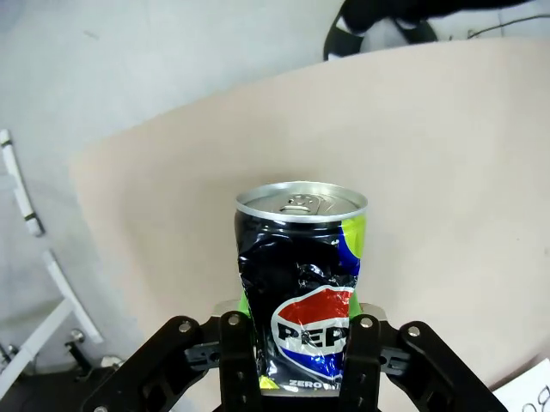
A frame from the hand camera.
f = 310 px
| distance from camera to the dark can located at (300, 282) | 10.5 centimeters. |
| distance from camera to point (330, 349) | 10.7 centimeters. |
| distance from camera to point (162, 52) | 88.3 centimeters. |
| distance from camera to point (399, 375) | 9.9 centimeters. |
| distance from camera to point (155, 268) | 18.3 centimeters. |
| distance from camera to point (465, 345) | 20.9 centimeters. |
